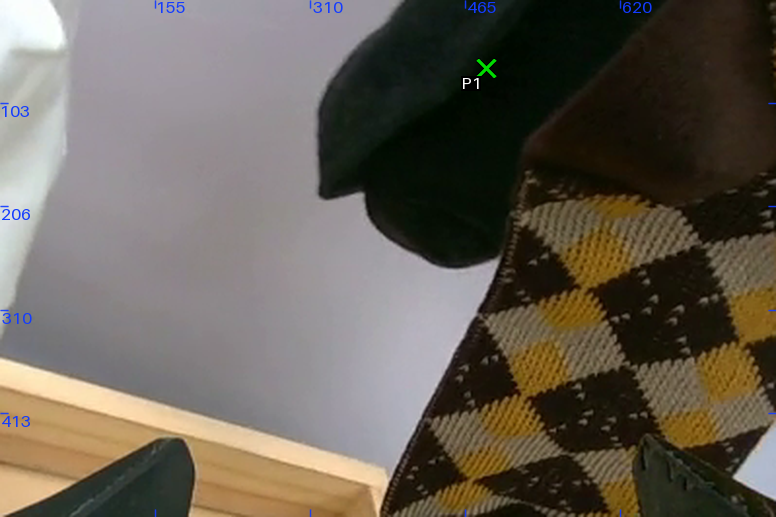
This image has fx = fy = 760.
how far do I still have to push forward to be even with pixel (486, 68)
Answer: 3.3 in.
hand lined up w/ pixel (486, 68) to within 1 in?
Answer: No.
